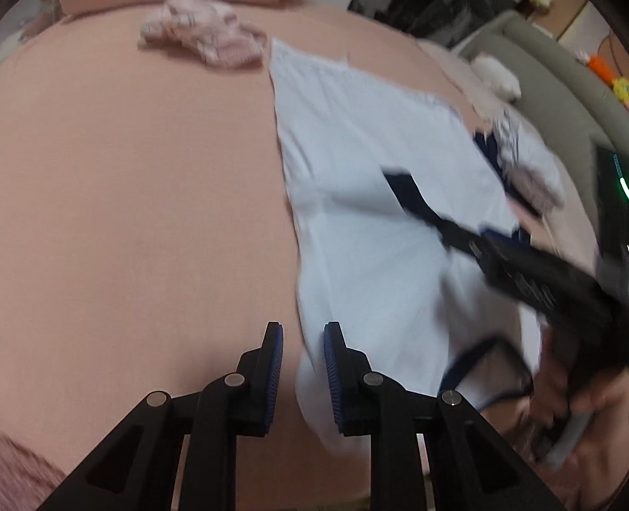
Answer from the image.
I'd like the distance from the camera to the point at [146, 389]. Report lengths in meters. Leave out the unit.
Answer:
0.105
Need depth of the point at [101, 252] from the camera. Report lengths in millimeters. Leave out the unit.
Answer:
125
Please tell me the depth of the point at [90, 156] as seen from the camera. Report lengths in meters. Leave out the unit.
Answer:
0.146
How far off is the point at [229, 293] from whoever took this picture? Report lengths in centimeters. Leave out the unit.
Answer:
14.5
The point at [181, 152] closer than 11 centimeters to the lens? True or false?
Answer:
False.
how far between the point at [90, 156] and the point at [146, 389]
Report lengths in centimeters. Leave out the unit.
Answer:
19.1
